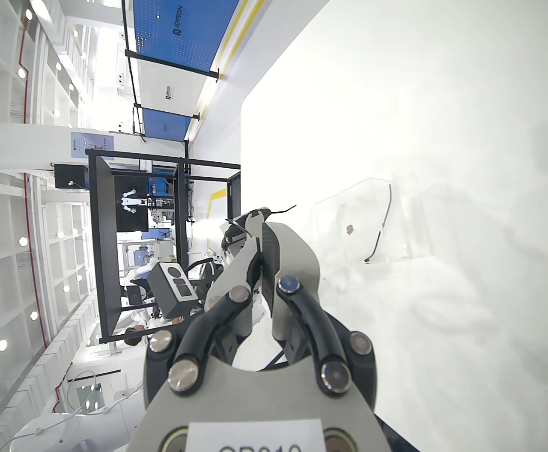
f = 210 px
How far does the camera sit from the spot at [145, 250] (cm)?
Its depth is about 352.9 centimetres.

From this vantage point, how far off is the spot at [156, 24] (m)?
The depth is 1.794 metres.

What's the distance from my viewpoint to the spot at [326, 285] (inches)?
About 13.3 inches.

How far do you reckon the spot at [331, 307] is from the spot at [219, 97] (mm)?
About 2943 millimetres.

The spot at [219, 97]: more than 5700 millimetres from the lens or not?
No.

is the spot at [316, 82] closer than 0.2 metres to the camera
No.

